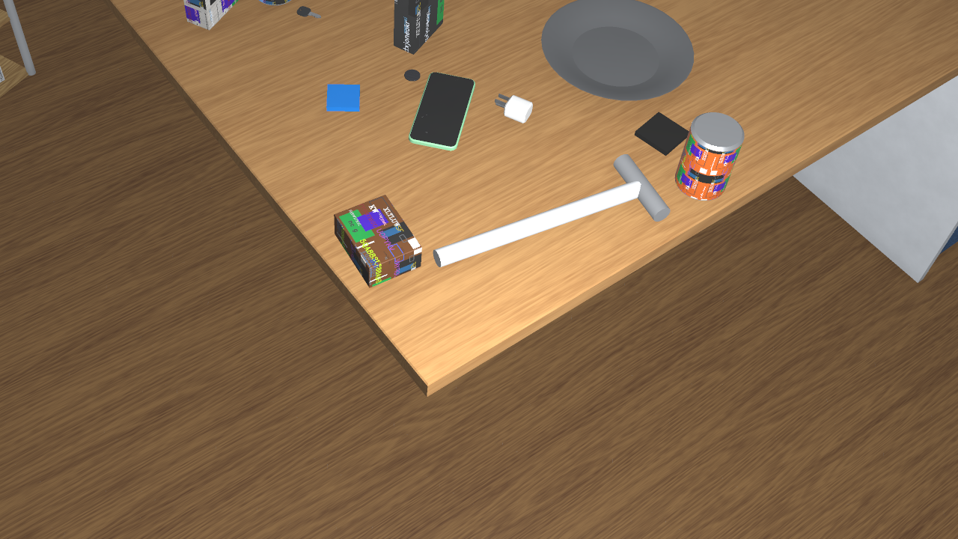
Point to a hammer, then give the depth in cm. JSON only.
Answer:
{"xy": [562, 215], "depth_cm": 153.3}

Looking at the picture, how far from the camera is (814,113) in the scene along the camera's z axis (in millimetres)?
1726

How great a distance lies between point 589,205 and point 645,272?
1161 millimetres

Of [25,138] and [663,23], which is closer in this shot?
[663,23]

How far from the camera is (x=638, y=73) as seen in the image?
1744mm

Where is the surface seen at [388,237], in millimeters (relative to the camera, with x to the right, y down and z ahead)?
(-117, -41, 1461)

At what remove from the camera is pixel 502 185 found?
158.9cm

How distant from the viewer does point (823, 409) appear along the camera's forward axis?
8.146 feet

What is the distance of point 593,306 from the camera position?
8.550 ft

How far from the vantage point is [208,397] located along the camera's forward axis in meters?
2.385

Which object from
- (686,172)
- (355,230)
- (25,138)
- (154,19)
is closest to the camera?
(355,230)

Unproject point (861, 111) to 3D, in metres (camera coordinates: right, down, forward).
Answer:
(0.592, -0.245, 1.737)

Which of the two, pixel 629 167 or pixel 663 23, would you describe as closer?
pixel 629 167

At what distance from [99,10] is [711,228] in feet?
5.757

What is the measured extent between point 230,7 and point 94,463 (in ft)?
3.366

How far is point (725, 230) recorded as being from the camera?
2778 mm

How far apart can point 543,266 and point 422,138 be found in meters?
0.275

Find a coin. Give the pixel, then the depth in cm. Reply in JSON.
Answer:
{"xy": [412, 75], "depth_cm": 170.7}

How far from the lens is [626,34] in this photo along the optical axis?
179.7 centimetres
